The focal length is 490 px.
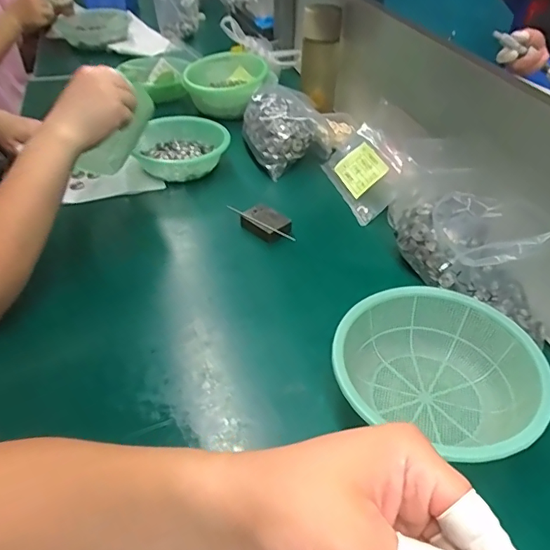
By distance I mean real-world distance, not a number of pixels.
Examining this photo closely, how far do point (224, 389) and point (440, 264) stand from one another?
29.9 centimetres

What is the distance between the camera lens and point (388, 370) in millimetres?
508

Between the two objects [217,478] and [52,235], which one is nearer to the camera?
[217,478]

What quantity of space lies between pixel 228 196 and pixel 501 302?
1.432 feet

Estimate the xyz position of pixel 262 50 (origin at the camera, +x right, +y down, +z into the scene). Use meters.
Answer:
(-0.027, -0.493, 1.073)

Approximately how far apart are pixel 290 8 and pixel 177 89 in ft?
1.157

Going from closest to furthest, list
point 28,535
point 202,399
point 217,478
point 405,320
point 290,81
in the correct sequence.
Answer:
1. point 217,478
2. point 28,535
3. point 202,399
4. point 405,320
5. point 290,81

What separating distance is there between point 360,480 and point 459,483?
1.68 inches

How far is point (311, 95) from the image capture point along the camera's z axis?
0.974m

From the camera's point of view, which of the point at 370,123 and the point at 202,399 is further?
the point at 370,123

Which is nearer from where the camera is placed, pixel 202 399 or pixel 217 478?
pixel 217 478

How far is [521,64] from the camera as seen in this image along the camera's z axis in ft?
3.150

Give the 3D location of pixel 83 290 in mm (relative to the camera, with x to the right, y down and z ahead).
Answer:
(-252, 20, 644)

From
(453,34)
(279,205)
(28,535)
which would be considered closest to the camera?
(28,535)

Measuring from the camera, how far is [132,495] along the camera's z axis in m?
0.257

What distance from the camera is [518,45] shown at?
94.3 centimetres

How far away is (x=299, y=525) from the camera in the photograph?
0.196 m

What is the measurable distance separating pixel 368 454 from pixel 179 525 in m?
0.103

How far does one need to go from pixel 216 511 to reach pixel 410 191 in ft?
1.807

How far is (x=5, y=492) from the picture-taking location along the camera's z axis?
11.45 inches

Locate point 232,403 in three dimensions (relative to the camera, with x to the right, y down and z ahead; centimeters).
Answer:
(-4.2, 12.6, 48.3)

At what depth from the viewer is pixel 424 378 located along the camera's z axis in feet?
1.659

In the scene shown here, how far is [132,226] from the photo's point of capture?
70.0 centimetres
